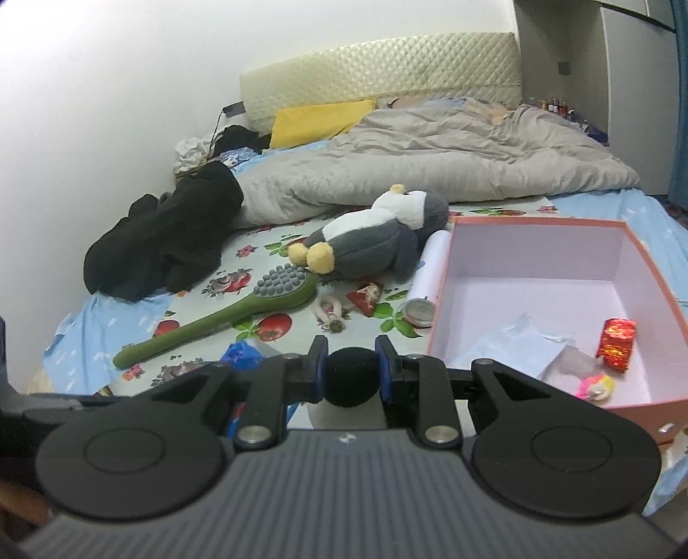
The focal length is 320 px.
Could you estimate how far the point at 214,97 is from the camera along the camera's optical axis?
192.4cm

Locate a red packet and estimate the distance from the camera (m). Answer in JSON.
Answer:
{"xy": [617, 344], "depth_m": 0.309}

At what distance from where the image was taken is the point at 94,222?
1204 mm

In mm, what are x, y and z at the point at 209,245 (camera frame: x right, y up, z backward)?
(-348, 57, -746)

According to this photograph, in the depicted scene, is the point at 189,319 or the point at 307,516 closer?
the point at 307,516

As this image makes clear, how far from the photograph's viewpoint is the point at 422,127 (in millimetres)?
1026

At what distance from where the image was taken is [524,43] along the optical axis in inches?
55.38

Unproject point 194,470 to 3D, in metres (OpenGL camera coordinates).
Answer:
(-0.029, -0.038, -0.046)

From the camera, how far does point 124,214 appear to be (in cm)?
141.1

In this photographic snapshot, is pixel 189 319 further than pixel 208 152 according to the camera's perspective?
No

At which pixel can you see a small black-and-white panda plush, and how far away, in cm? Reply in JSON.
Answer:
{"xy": [351, 381], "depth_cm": 13.5}

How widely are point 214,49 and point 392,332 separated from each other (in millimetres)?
2287

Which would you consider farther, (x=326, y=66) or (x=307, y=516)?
(x=326, y=66)

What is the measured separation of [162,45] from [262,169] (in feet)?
4.896

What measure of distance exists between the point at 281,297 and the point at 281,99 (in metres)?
1.762

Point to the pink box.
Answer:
(443, 280)

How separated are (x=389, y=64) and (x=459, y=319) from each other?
70.13 inches

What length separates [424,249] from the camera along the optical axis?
56.1 centimetres

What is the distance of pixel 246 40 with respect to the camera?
1681 mm

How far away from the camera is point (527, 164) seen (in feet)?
2.388
